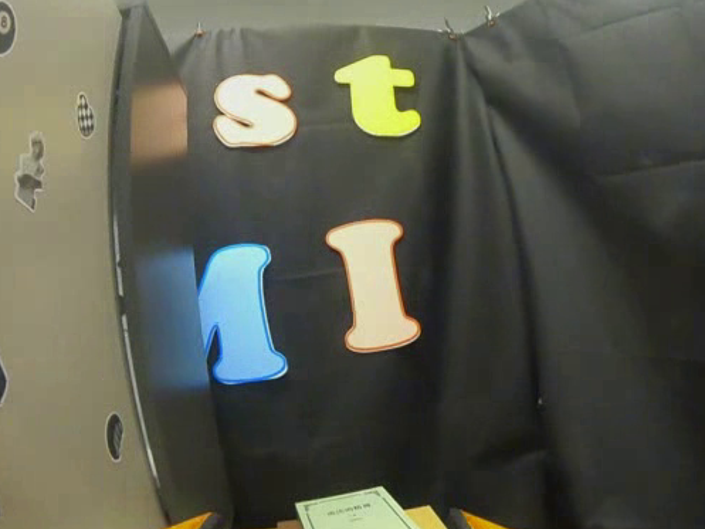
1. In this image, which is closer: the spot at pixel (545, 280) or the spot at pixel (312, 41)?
The spot at pixel (545, 280)
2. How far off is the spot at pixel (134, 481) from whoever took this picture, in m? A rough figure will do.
0.31 m
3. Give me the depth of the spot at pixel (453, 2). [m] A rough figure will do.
1.19 m
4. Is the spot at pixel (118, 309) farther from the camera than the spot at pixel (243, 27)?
No
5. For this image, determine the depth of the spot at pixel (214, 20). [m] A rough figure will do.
1.06 m
